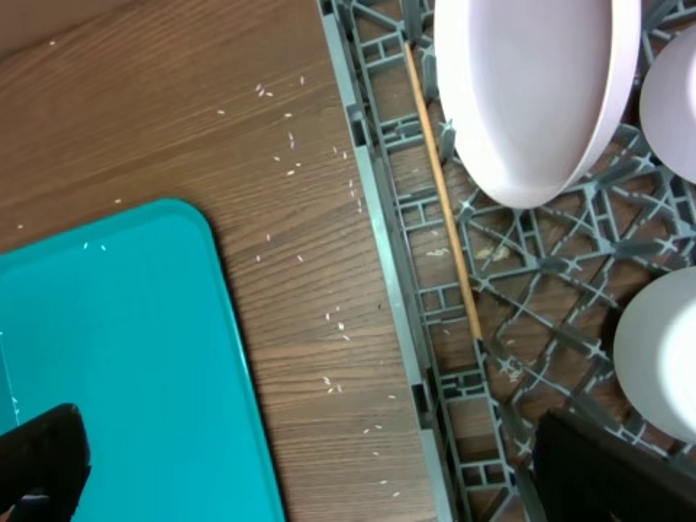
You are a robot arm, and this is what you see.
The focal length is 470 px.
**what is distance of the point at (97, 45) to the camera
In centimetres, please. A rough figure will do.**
In camera coordinates, the point at (97, 45) has a depth of 47 centimetres.

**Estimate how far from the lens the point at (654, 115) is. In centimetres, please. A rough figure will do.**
The camera sees the point at (654, 115) at a depth of 32 centimetres.

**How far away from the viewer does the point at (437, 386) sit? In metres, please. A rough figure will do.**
From the lens, the point at (437, 386) is about 0.38 metres away.

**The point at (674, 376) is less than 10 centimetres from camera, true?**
no

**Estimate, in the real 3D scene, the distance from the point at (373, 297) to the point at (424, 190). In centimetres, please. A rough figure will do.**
The vector from the point at (373, 297) to the point at (424, 190) has a length of 10 centimetres.

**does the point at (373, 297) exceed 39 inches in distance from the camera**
no

